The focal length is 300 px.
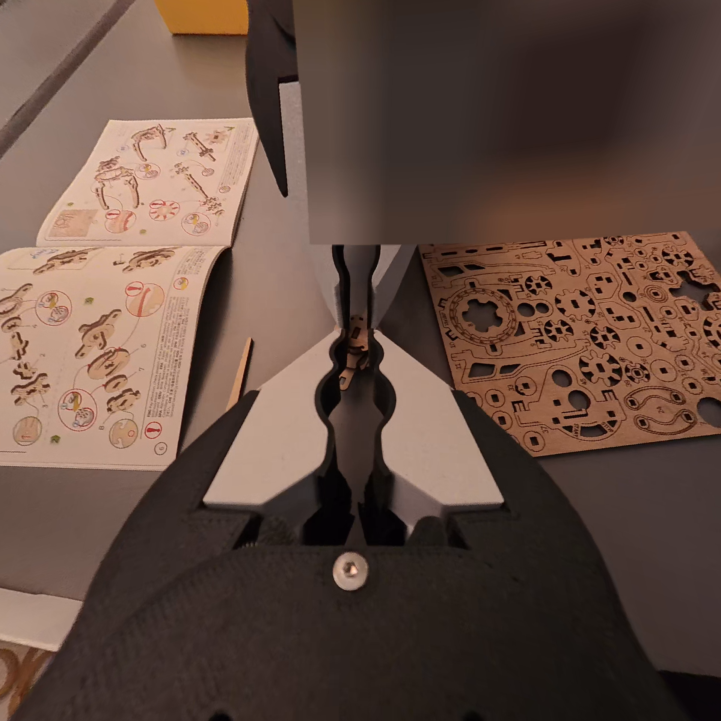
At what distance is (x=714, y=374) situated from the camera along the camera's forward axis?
0.540 feet

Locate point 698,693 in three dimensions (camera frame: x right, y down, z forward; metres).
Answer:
(0.123, 0.121, 0.110)

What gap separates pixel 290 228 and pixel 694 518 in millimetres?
278

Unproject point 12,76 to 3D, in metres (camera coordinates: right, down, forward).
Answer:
(-0.369, -0.302, 0.321)

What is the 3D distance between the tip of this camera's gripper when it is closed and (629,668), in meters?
0.13

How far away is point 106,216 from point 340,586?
294 mm

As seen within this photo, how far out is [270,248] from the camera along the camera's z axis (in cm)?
21.4

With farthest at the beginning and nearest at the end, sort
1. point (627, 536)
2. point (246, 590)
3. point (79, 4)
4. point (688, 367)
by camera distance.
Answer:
point (79, 4)
point (688, 367)
point (627, 536)
point (246, 590)

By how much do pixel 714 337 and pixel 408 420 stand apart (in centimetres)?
21.2

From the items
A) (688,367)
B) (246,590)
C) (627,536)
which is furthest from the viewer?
(688,367)

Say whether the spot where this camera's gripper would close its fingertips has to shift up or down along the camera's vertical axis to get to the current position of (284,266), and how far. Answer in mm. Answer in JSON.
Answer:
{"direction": "up", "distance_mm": 50}

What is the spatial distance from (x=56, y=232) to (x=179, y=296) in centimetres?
13.5

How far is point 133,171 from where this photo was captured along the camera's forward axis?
0.820ft

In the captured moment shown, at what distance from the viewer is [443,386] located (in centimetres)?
9.7

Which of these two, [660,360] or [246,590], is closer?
[246,590]

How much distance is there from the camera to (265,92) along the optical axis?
12.3cm

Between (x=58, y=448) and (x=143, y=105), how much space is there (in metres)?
0.33

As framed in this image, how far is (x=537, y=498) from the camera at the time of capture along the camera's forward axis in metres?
0.07

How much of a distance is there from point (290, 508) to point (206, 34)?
516 millimetres

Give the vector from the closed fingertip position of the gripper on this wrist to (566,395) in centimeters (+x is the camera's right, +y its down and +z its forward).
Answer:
(11.1, 3.3, 0.9)

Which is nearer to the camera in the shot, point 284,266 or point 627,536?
point 627,536

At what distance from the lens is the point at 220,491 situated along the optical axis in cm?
6.7

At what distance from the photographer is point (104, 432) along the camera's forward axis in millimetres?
158

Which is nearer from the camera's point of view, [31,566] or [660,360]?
[31,566]

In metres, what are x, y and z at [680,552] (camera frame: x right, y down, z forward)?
(0.142, 0.085, 0.134)

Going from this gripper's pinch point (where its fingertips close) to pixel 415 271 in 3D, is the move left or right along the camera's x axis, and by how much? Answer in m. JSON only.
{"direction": "right", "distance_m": 0.037}

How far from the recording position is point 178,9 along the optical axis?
1.072 ft
